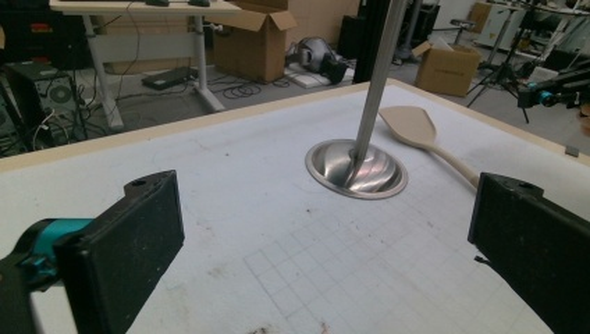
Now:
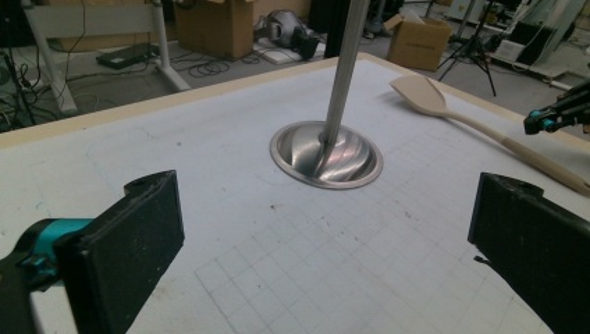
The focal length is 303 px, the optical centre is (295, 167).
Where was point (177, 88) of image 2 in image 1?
[212, 108]
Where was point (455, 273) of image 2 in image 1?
[473, 276]
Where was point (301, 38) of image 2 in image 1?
[330, 63]
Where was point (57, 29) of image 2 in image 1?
[114, 55]
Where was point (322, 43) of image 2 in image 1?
[350, 69]
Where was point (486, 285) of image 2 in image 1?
[502, 289]
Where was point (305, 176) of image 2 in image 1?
[336, 186]
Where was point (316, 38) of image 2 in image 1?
[345, 63]
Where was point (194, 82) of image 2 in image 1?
[228, 103]
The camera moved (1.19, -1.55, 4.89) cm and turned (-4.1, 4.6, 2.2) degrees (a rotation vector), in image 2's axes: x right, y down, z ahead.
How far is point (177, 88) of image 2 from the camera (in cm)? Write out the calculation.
Same point in image 1: (212, 108)
Lens distortion: small
With the camera's turn undone = (212, 108) rotated by (4.1, -4.6, -2.2) degrees = (181, 87)
Parallax in x = 181 - 177 = 4 px, too small to triangulate
Depth: about 175.8 cm
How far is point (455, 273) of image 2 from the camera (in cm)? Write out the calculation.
Same point in image 1: (473, 276)
Lens distortion: small
With the camera's turn undone = (473, 276) rotated by (4.1, -4.6, -2.2) degrees = (442, 242)
Parallax in y = 242 - 273 = -31 px
Pixels from centre = 242 - 167 = 75 px
Depth = (focal length * move down - pixels from centre * move ahead) / parallax = (303 * (-1.55) - 75 * 4.89) / (-31) = (-469.65 - 366.75) / (-31) = -836.4 / (-31) = 27.0 cm
